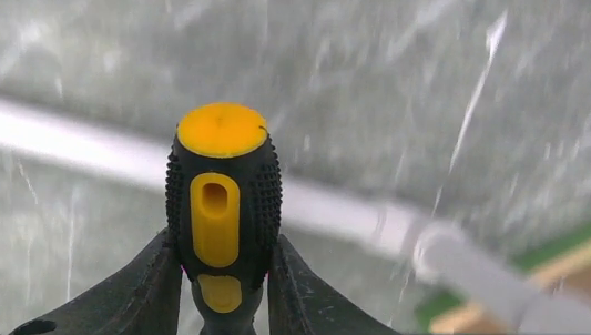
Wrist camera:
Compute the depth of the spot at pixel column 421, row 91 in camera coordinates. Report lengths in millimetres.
The range from the camera to the spot at pixel column 421, row 91 is 309 millimetres.
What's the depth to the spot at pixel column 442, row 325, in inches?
The z-distance from the camera to the spot at pixel column 442, row 325 is 13 inches.
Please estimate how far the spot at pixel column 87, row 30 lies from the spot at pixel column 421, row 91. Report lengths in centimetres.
The distance separating the spot at pixel column 87, row 30 and the spot at pixel column 421, row 91 is roughly 20 centimetres.
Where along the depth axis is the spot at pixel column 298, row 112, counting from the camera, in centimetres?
In this image, the depth of the spot at pixel column 298, row 112 is roughly 29 centimetres.
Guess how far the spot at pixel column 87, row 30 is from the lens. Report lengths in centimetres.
Looking through the camera, the spot at pixel column 87, row 30 is about 25 centimetres away.
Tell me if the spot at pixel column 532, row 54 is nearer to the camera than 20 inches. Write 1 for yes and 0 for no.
1
